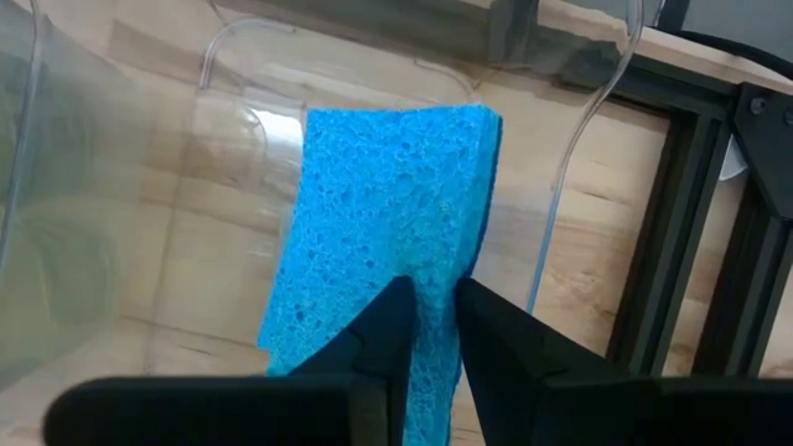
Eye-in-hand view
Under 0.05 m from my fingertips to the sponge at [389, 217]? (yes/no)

Yes.

